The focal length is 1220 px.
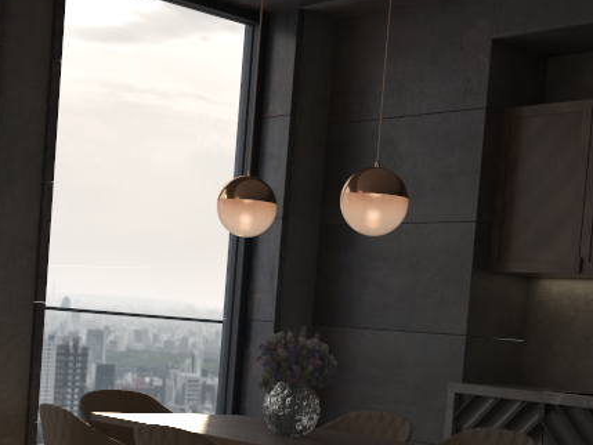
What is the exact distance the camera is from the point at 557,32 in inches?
252

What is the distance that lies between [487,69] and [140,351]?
2.42 metres

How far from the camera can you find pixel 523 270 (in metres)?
6.43

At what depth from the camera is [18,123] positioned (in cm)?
606

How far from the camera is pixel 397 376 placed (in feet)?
22.3

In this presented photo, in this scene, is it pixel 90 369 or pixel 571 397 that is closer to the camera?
pixel 571 397

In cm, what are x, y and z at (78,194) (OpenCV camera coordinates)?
(-117, -15, 659)

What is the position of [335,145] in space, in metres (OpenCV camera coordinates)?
(0.23, -0.44, 7.39)

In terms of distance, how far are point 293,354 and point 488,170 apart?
2.47 metres

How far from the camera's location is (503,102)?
263 inches

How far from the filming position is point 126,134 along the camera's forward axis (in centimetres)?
681

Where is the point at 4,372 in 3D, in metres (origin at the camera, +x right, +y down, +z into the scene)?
(-1.44, 0.74, 5.96)

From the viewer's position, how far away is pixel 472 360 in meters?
6.51

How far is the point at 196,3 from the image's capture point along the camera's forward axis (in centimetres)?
710

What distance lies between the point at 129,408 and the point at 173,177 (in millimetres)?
1938

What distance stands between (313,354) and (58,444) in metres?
0.98

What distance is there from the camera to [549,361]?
6649 millimetres

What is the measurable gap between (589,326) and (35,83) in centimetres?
311

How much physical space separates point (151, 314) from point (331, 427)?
1.86 meters
